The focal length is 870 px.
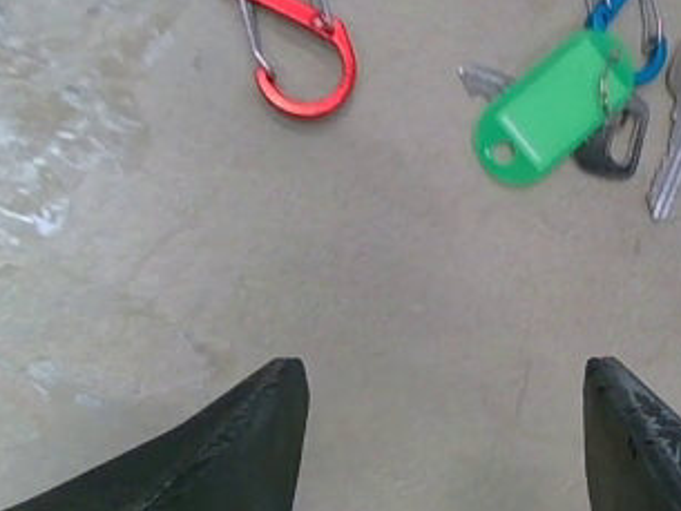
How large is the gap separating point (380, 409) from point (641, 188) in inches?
3.54

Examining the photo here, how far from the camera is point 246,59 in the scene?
197 mm

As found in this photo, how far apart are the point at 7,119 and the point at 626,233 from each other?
0.14m

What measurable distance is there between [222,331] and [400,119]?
63 millimetres

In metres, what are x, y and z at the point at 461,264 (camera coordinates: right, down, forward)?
(0.029, 0.002, 0.207)

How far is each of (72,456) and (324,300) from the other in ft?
0.20

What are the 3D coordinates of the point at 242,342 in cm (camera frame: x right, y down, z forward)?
(-2.0, 1.9, 19.4)

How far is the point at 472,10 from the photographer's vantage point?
21.1 centimetres

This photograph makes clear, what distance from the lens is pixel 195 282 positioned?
0.19m

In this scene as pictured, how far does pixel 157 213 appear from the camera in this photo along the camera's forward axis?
19.1 cm

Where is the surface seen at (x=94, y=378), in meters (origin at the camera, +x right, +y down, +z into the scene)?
(-0.049, 0.025, 0.187)

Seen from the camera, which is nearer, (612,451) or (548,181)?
(612,451)

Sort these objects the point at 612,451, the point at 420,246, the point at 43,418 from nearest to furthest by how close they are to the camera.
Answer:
1. the point at 612,451
2. the point at 43,418
3. the point at 420,246

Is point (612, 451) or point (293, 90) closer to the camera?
point (612, 451)

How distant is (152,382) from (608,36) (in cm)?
13.5

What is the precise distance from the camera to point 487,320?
208mm

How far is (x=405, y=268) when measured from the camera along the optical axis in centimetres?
20.4

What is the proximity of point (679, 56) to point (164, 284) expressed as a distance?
0.14m

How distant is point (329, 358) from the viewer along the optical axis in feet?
0.65

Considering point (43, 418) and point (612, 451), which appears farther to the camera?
point (43, 418)

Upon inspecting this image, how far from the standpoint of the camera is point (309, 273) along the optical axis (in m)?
0.20

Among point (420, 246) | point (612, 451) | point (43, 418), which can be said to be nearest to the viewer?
point (612, 451)

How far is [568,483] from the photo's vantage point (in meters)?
0.21
